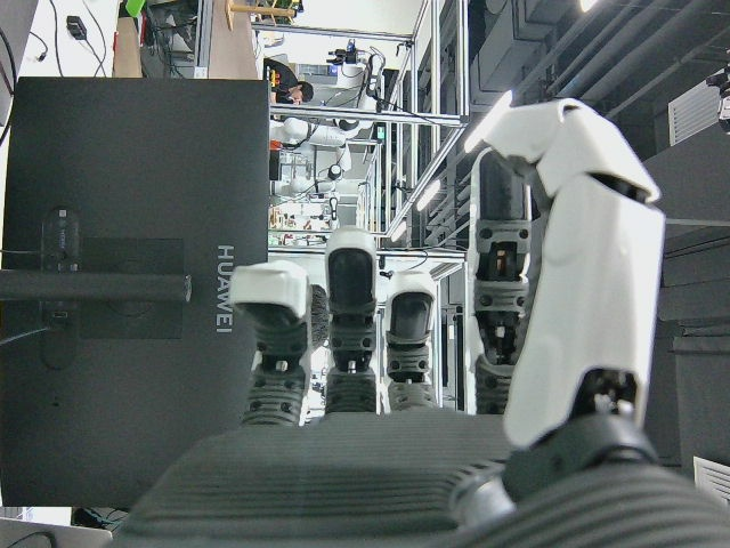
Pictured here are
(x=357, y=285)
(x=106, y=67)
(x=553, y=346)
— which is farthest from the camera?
(x=106, y=67)

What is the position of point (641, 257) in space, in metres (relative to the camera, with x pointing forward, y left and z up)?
(0.095, -0.049, 0.004)

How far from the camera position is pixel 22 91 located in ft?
2.120

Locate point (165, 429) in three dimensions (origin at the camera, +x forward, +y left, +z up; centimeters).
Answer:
(62.3, 23.6, -17.9)

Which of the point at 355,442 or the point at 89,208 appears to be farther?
the point at 89,208

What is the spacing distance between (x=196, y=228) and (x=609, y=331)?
1.994 ft

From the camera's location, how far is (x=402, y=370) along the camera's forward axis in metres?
0.247

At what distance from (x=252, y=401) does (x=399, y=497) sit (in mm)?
101

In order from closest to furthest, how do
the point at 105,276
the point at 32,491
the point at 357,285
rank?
the point at 357,285 < the point at 105,276 < the point at 32,491

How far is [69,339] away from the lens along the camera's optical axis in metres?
0.623

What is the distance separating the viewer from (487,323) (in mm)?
176

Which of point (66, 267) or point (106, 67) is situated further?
point (106, 67)

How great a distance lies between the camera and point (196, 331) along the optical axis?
63.3 cm

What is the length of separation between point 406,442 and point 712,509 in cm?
8.4

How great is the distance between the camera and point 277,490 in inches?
3.47

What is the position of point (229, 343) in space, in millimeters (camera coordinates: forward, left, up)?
(635, 164, -78)

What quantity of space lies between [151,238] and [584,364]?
2.053 feet

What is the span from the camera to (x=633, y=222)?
95 mm

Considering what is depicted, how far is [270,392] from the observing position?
0.580ft

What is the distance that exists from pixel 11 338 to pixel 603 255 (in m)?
0.675

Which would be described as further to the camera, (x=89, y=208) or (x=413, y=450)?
(x=89, y=208)

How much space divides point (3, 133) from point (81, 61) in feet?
1.642

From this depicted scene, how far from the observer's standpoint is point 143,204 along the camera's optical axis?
2.099ft
